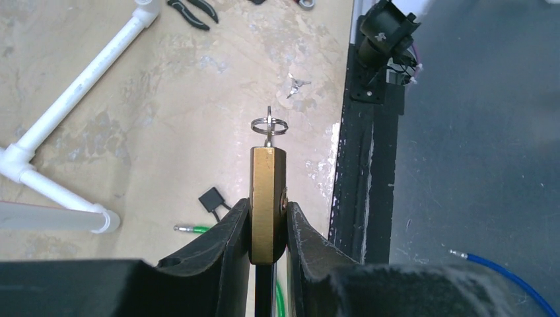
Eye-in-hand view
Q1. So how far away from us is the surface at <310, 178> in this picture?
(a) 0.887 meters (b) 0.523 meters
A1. b

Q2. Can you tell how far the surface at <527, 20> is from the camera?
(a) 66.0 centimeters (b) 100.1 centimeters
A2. a

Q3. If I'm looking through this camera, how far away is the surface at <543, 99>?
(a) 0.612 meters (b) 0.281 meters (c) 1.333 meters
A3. a

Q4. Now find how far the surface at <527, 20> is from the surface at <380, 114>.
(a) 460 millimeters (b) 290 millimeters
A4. a

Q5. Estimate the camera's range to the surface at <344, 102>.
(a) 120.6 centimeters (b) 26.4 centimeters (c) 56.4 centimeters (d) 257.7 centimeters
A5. c

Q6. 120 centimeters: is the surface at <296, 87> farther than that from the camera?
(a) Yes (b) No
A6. b

